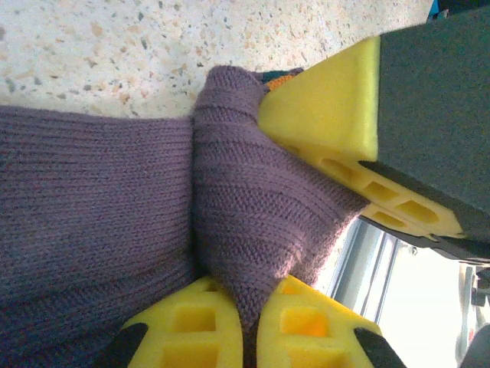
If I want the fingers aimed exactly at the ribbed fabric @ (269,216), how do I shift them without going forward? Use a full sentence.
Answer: In the wrist camera view, aligning the jaws with the ribbed fabric @ (269,216) takes a move of 0.5 centimeters right and 3.1 centimeters up.
